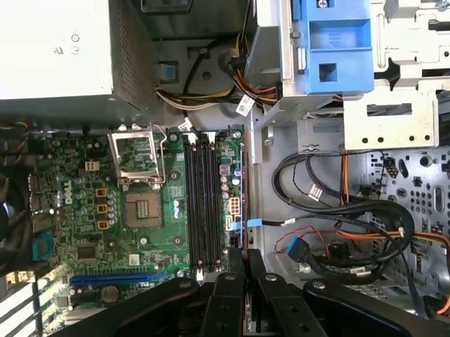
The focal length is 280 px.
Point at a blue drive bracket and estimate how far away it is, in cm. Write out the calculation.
Position in the image: (336, 42)
Opposite edges: (304, 47), (371, 44)
Size in the image = √((371 - 304)² + (47 - 44)²) = 67 px
Actual size ≈ 4.1 cm
Distance from the camera = focal length · actual size / size in the image = 280 · 4.1 / 67 = 17.1 cm
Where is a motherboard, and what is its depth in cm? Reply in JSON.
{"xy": [124, 239], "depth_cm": 31.8}
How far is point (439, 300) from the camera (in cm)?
19.6
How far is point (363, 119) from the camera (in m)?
0.173
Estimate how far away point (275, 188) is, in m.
0.326
